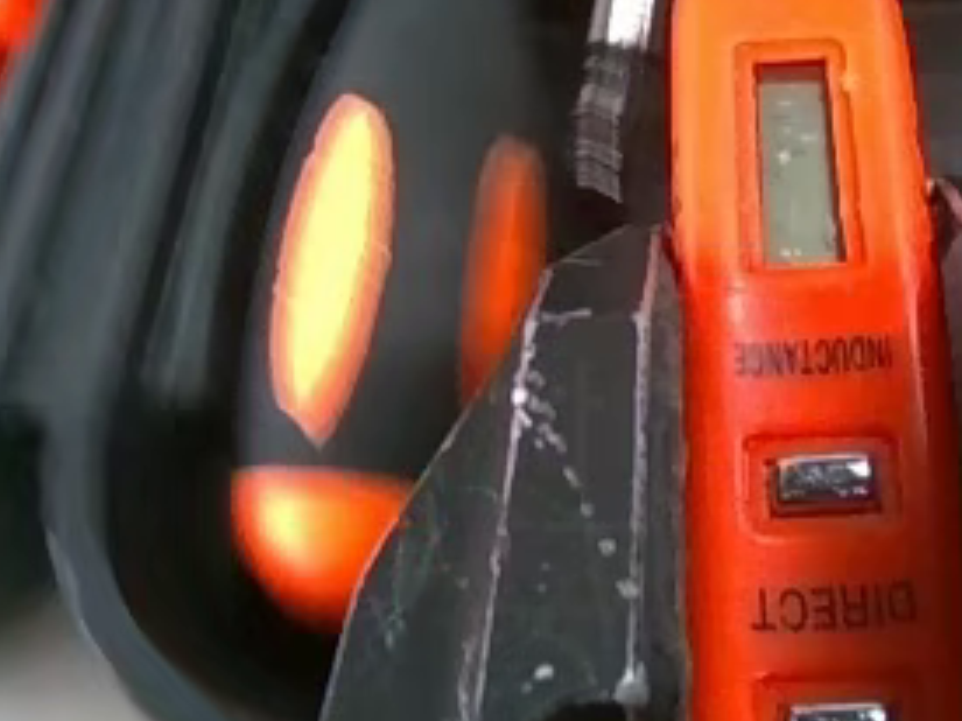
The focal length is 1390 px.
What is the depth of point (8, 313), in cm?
12.0
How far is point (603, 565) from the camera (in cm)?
6.1
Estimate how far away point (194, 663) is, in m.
0.11
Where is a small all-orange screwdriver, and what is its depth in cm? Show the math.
Position in the image: (792, 225)
Edges: (672, 230), (928, 222)
Size in the image = √((928 - 672)² + (230 - 222)²) = 256 px
Actual size ≈ 1.7 cm
Depth = focal length × actual size / size in the image = 1390 × 1.7 / 256 = 9.2 cm
